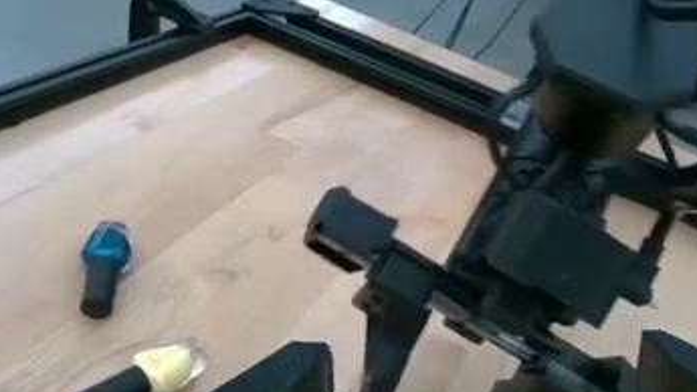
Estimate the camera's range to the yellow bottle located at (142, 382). 0.308 m
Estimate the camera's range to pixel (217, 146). 0.514 m
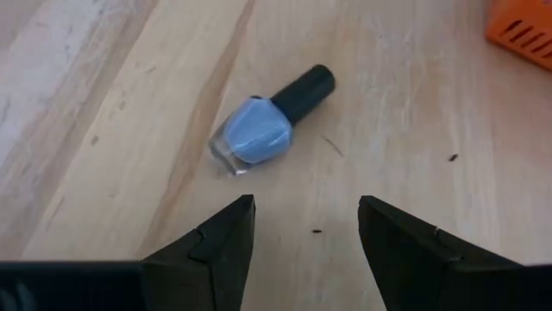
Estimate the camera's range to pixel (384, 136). 0.132 m
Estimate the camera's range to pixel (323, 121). 0.129 m
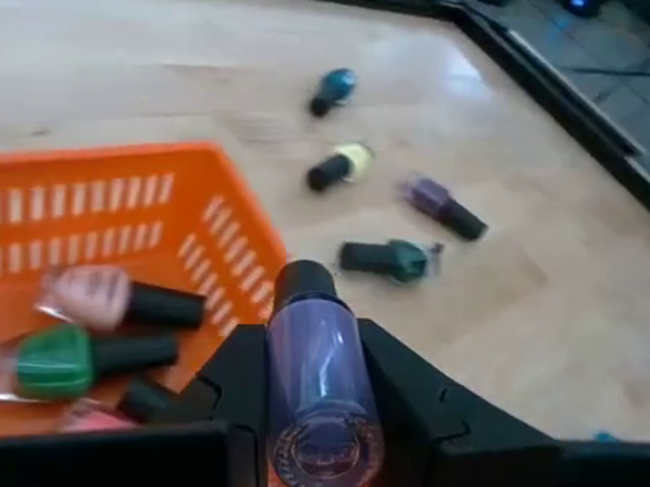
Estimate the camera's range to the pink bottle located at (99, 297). 0.172 m
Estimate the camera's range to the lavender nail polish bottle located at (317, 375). 0.078 m
